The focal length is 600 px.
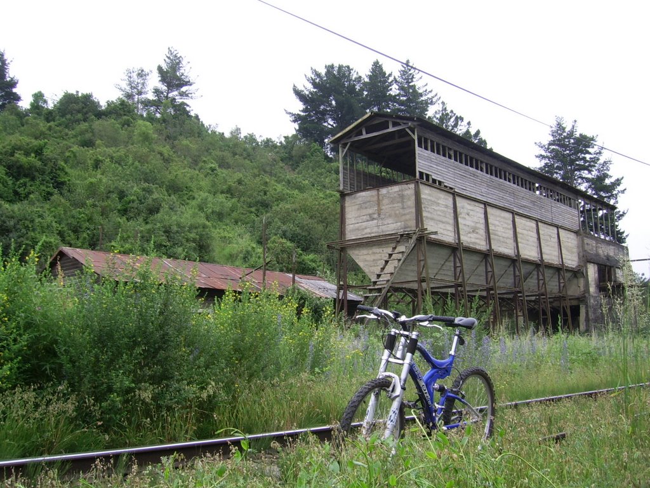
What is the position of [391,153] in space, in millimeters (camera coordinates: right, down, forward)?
(2719, -3672, 24516)

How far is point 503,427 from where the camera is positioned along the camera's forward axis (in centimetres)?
528

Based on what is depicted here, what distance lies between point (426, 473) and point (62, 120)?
64101 millimetres

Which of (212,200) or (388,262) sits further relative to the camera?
(212,200)

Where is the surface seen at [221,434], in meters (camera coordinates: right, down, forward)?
(-1.08, 1.98, 6.29)

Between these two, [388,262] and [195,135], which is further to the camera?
[195,135]

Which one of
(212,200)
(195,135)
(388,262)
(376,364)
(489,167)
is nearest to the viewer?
(376,364)

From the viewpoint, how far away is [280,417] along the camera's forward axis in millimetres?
6492

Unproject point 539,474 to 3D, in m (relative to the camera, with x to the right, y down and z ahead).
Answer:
(1.30, 1.39, 3.66)

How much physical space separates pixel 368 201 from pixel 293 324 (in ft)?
41.8

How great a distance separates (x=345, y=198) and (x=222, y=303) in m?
14.6

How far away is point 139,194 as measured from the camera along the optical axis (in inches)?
1766

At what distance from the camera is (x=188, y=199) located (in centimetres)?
5069

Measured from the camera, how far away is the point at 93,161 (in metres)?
50.0

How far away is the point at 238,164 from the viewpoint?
63.6 m

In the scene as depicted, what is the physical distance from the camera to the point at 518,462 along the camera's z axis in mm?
3961

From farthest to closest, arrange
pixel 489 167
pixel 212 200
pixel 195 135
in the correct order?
pixel 195 135 > pixel 212 200 > pixel 489 167

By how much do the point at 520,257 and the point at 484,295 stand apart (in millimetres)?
3086

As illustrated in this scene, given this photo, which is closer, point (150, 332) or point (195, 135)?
point (150, 332)

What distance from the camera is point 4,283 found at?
621 cm

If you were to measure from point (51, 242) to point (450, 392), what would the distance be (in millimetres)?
32548

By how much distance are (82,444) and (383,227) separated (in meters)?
16.7

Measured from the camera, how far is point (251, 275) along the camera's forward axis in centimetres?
2961
